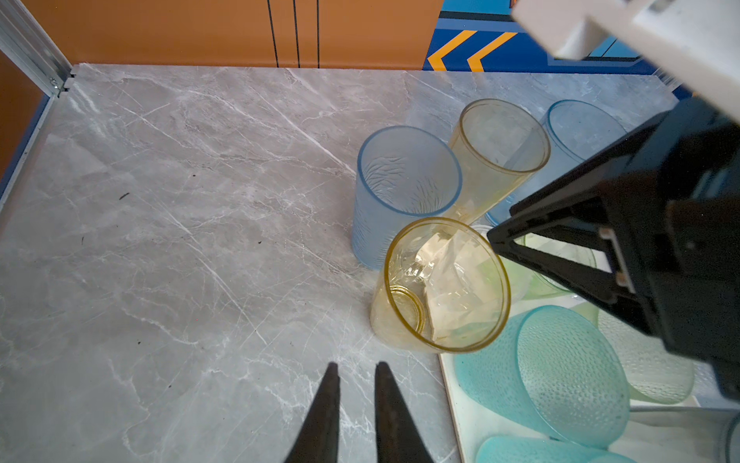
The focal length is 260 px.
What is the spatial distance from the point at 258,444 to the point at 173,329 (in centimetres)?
13.2

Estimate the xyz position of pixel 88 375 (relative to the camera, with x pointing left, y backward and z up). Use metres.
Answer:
(0.257, -0.230, -0.122)

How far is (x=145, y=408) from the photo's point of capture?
228 millimetres

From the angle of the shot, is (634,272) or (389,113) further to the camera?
(389,113)

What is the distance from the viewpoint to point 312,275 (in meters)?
0.30

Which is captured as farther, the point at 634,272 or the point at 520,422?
the point at 520,422

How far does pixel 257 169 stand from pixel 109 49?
1.059 ft

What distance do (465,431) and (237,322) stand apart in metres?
0.25

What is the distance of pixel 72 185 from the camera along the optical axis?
0.980 ft

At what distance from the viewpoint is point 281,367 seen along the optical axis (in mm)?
258

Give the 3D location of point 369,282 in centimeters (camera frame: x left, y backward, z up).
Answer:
(0.2, -30.8, -5.5)

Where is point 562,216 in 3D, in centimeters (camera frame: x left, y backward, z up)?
(-8.6, -12.1, 0.7)

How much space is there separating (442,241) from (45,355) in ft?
1.21

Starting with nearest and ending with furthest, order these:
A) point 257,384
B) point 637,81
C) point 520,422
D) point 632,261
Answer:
point 632,261 → point 520,422 → point 257,384 → point 637,81

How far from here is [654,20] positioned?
7.7 centimetres

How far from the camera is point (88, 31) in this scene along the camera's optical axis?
1.207 feet

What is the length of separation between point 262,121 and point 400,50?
287 mm

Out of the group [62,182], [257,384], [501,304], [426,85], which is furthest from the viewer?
[426,85]

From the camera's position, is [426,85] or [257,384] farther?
[426,85]

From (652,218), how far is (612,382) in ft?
0.51

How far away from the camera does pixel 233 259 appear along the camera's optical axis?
0.29 meters

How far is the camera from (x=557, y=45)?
9.3 centimetres

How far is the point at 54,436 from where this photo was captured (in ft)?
0.69
